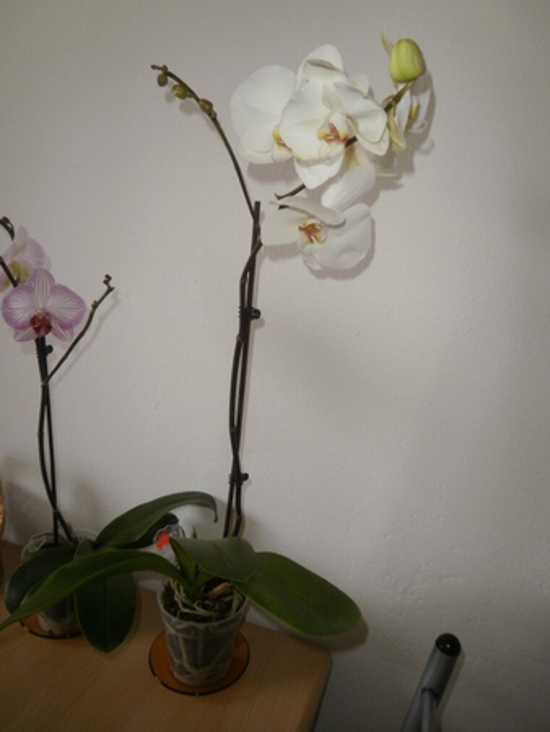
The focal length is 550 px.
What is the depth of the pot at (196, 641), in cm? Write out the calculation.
Edges: (246, 599), (177, 679)
True size ≈ 13.9 cm
Size in the image = √((246 − 177)² + (679 − 599)²) = 106 px
Distance = focal length × true size ÷ size in the image = 550 × 13.9 ÷ 106 = 72.1 cm
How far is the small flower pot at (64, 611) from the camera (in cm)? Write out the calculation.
Edges: (35, 535), (58, 638)
True size ≈ 15.7 cm
Size in the image = √((58 − 35)² + (638 − 535)²) = 106 px
Distance = focal length × true size ÷ size in the image = 550 × 15.7 ÷ 106 = 81.5 cm
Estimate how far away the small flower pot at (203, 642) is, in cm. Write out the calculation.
Edges: (162, 591), (218, 681)
True size ≈ 14.0 cm
Size in the image = √((218 − 162)² + (681 − 591)²) = 106 px
Distance = focal length × true size ÷ size in the image = 550 × 14.0 ÷ 106 = 72.6 cm
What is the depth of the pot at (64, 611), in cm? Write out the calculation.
Edges: (34, 536), (56, 638)
True size ≈ 15.5 cm
Size in the image = √((56 − 34)² + (638 − 536)²) = 104 px
Distance = focal length × true size ÷ size in the image = 550 × 15.5 ÷ 104 = 82.0 cm
